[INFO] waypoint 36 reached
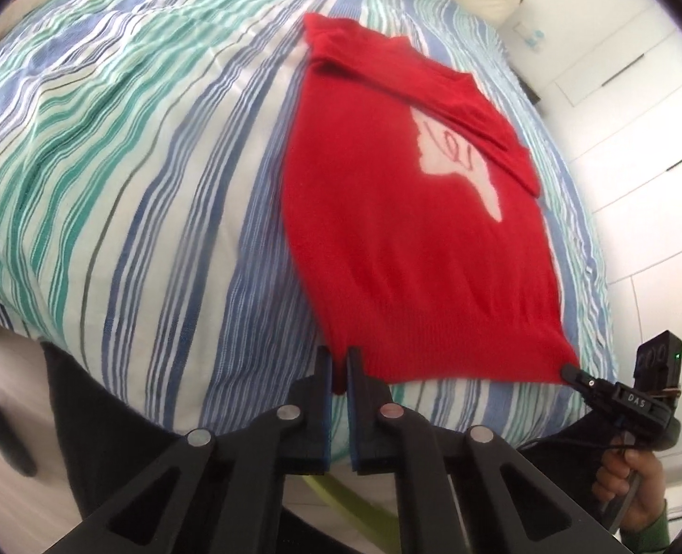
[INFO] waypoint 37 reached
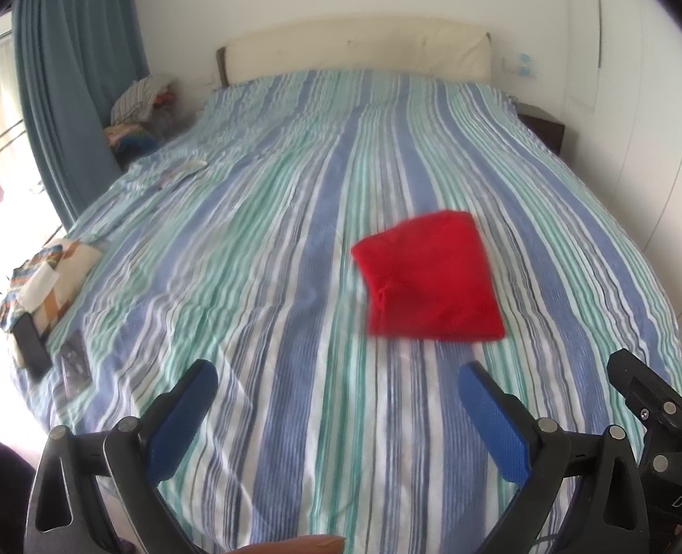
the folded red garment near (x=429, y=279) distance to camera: 38.8 cm
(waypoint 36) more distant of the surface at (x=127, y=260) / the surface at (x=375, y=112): the surface at (x=375, y=112)
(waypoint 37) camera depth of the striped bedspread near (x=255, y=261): 48.4 cm
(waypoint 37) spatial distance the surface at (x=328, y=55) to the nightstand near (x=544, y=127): 129.6 cm
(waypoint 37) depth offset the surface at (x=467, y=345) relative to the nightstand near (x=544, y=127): -83.3 cm
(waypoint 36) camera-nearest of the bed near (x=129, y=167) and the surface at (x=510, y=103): the bed near (x=129, y=167)
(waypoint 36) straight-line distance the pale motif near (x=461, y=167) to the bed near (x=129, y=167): 28.7 cm
